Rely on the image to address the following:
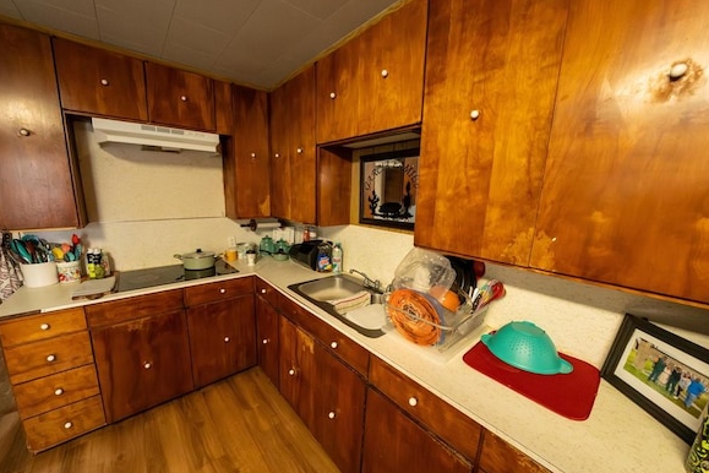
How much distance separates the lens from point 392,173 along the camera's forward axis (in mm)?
1677

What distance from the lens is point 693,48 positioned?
0.63 metres

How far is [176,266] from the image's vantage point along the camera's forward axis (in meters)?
2.09

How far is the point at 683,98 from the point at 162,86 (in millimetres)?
2354

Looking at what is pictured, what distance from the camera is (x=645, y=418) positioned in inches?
31.6

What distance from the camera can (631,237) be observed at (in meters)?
0.72

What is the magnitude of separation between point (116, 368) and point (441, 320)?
1.93 metres

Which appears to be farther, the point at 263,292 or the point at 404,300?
the point at 263,292

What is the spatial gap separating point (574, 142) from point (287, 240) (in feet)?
6.92

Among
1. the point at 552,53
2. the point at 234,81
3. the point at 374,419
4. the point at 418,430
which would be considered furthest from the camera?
the point at 234,81

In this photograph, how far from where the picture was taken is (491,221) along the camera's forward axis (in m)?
0.96

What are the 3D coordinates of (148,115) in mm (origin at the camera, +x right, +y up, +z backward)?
(-1337, 773, -1648)

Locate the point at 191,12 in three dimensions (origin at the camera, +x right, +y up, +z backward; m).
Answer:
(-0.82, 1.11, -1.30)

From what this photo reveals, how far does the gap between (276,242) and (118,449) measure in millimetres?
1689

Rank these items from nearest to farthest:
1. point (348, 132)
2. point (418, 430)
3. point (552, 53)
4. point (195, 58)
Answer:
point (552, 53) → point (418, 430) → point (348, 132) → point (195, 58)

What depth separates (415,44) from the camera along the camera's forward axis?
113 centimetres

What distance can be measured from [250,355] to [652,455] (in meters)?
2.16

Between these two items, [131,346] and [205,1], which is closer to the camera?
[205,1]

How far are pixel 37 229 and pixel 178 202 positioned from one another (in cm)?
83

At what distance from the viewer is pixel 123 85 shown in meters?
1.56

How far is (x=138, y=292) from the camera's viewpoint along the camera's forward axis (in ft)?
5.08

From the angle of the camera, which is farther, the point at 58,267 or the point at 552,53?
the point at 58,267

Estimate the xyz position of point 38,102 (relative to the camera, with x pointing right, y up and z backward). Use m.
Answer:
(-1.70, 0.72, -1.34)
